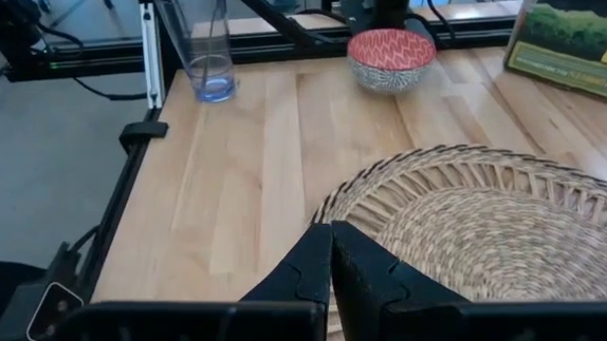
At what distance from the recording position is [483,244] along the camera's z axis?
312mm

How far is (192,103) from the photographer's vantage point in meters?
0.498

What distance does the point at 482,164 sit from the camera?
38.4cm

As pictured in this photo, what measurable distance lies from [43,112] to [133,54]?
2.018 m

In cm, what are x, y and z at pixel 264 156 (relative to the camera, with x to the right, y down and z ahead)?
(-4.6, -1.7, 41.3)

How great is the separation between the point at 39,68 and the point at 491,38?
2.478 feet

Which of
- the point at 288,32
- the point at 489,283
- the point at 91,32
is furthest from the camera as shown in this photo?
the point at 91,32

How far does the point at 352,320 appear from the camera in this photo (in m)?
0.082

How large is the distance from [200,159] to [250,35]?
29.3cm

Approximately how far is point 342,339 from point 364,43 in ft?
1.319

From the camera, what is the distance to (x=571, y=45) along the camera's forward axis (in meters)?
0.446

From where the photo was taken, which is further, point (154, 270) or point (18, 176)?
point (18, 176)

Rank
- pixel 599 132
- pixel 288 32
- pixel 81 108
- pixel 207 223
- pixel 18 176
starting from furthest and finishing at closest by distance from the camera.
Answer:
pixel 81 108 > pixel 18 176 > pixel 288 32 > pixel 599 132 > pixel 207 223

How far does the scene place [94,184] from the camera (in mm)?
1639

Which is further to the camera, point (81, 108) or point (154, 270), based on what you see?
point (81, 108)

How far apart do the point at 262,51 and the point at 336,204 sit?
33.4 cm

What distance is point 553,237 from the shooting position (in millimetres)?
314

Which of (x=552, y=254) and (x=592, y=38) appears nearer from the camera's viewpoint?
(x=552, y=254)

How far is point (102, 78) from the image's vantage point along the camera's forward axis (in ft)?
1.896

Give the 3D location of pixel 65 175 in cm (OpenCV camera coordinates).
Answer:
(-119.3, 2.6, 169.0)

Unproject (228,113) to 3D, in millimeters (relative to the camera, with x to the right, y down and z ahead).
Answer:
(-104, -80, 477)

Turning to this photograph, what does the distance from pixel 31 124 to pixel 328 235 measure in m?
2.538

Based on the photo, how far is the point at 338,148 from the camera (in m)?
0.416
